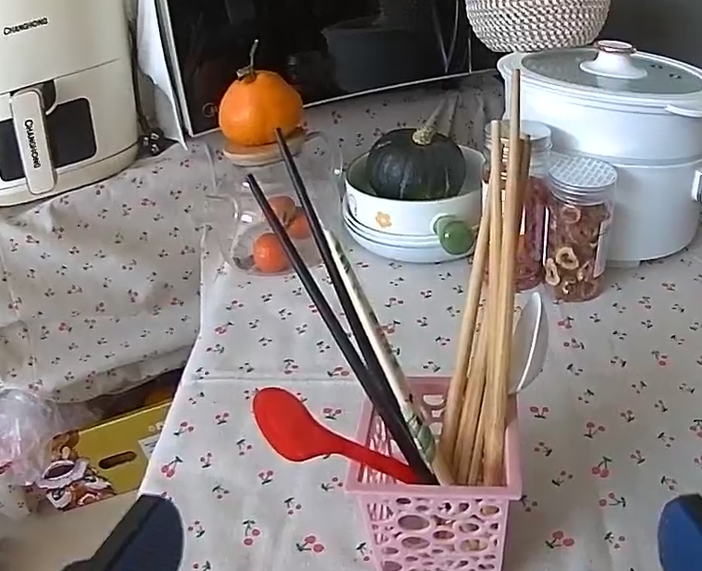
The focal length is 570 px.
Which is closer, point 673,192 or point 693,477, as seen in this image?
point 693,477

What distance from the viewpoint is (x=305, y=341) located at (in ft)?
1.568

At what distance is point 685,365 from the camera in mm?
395

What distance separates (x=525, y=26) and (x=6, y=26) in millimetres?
564

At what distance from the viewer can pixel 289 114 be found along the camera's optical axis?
0.519 m

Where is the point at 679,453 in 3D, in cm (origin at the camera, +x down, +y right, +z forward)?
(11.1, 22.2, 32.8)

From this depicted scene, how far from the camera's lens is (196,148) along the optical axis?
2.195ft

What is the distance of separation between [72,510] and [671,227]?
0.847 m

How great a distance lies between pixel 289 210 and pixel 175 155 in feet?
0.621

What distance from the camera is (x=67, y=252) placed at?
63.1 cm

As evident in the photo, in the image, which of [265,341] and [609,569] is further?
[265,341]

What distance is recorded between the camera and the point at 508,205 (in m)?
0.244

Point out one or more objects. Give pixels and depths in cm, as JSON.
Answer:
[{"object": "pink perforated basket", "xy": [439, 534], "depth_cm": 25.3}, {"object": "squash", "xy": [416, 192], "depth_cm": 53.3}, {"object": "microwave", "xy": [333, 6], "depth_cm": 60.9}, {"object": "red spoon", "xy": [305, 428], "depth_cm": 22.2}, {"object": "white spoon", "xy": [532, 340], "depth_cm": 25.2}, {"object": "air fryer", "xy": [42, 71], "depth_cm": 54.3}]

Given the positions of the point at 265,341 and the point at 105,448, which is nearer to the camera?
the point at 265,341

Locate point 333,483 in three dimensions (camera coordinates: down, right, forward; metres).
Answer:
(0.129, -0.013, 0.357)

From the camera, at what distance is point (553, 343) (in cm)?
43.9

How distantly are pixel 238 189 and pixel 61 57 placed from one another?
0.912 ft

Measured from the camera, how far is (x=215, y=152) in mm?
671
